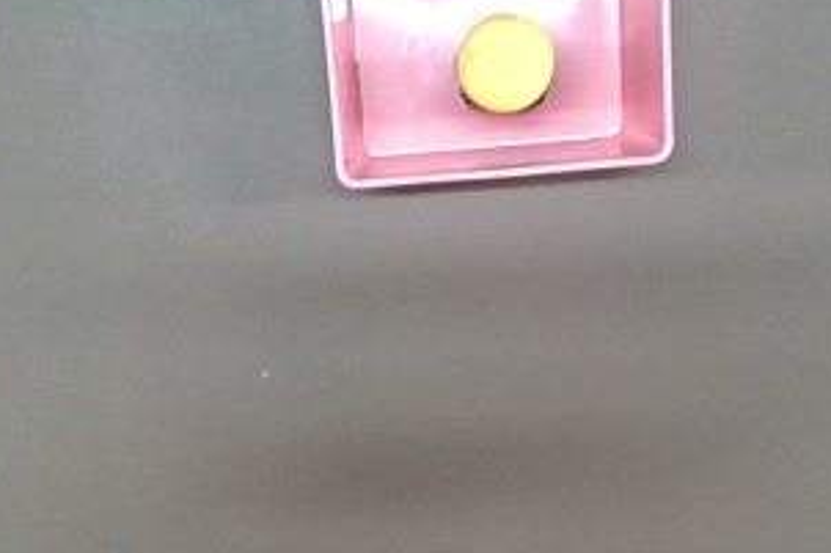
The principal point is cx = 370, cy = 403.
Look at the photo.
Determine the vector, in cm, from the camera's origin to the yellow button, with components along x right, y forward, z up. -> (5.6, 43.2, 14.2)
